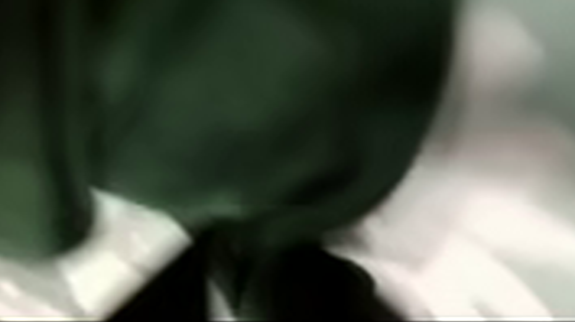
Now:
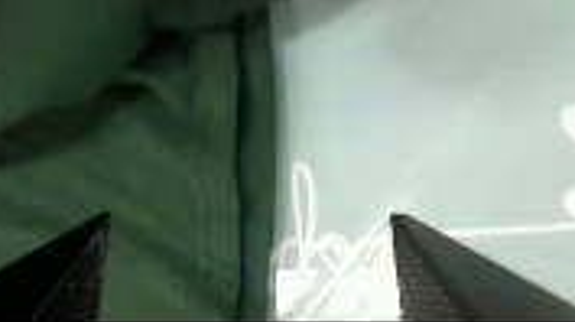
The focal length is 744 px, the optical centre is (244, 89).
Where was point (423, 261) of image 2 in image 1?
on the gripper
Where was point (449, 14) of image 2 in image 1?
out of view
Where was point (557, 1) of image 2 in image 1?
out of view
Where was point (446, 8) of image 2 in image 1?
out of view
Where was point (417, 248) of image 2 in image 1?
on the gripper
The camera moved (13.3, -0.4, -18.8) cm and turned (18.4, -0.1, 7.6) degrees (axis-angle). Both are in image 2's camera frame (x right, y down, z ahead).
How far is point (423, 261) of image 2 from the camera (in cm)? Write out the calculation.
Same point in image 1: it moves with the camera, so can't triangulate
Estimated depth ≈ 17.1 cm
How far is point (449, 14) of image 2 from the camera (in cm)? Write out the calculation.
Same point in image 1: out of view, so can't triangulate
Estimated depth ≈ 18.3 cm
